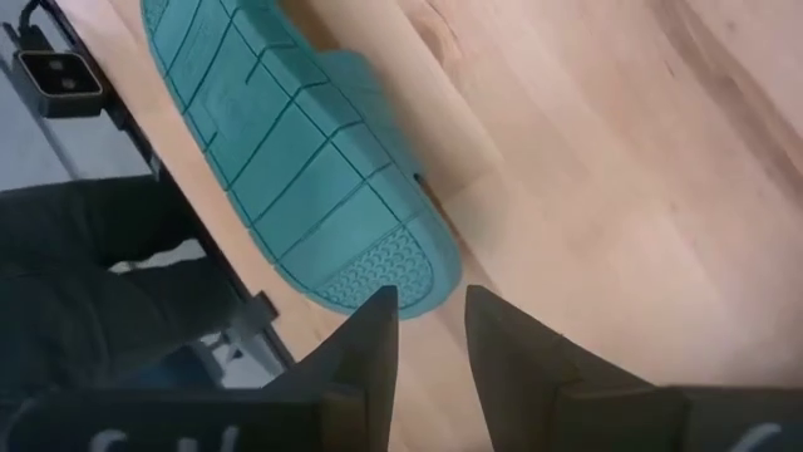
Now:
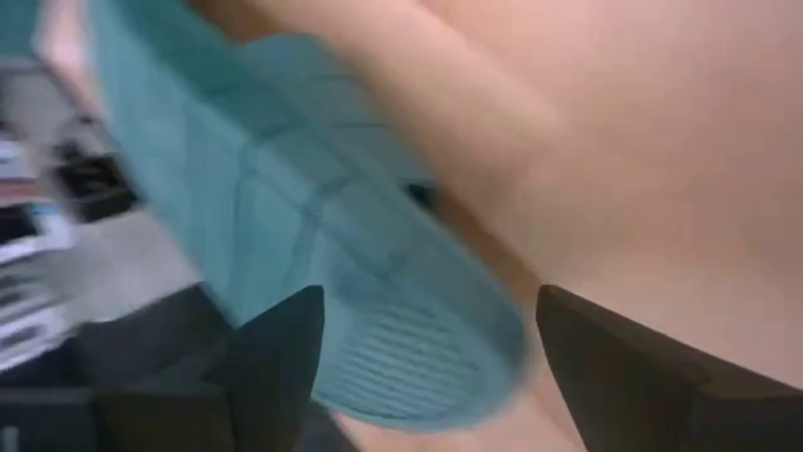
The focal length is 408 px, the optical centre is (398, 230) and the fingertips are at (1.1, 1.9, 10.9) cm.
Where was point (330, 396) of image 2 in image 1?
[320, 292]
